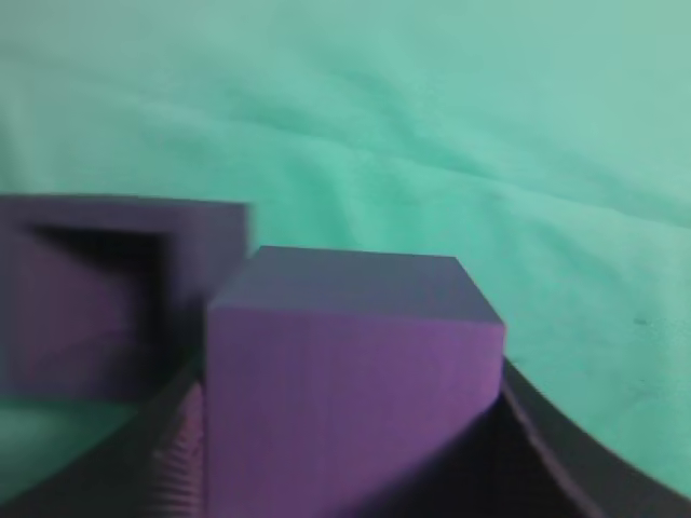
the depth at the cube block located at <351, 368>?
9.8 cm
From the viewpoint of this shot, is the surface at <425, 212> under 60 cm away? Write 1 for yes and 0 for no.
1
Please tell me the depth of the groove located at <98, 292> as seen from the camera.
23.9 cm
Tell which is farther away: the surface at <175, 120> or the surface at <181, 339>.
the surface at <175, 120>
